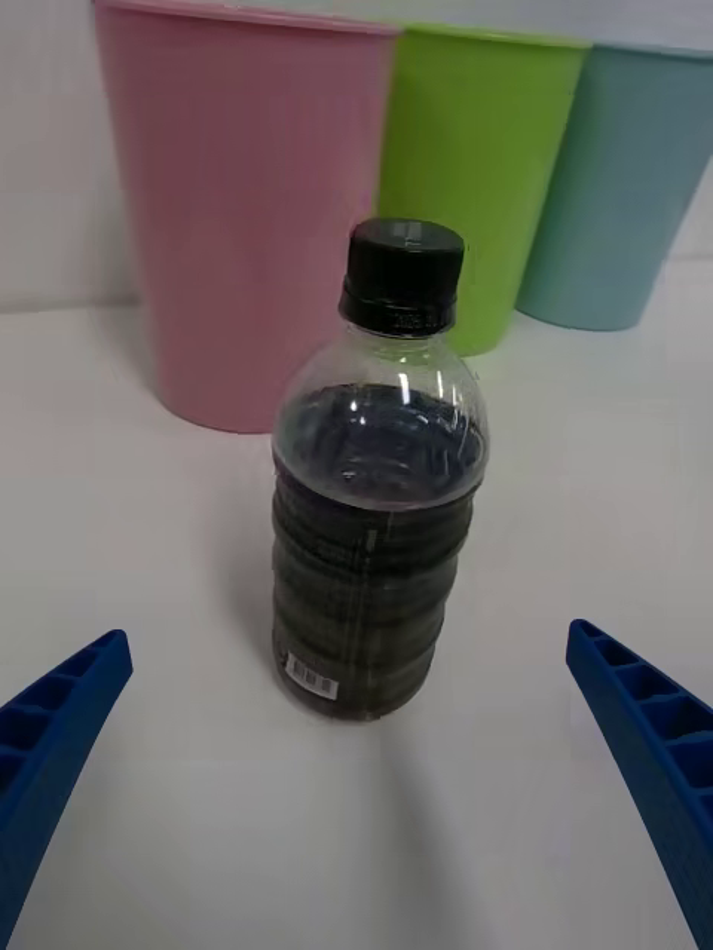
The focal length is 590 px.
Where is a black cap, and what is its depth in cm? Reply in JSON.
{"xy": [389, 275], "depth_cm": 14.1}
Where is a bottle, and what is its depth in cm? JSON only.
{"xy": [379, 460], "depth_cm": 15.7}
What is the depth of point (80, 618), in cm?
26.6
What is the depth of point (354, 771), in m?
0.22
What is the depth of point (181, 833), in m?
0.20
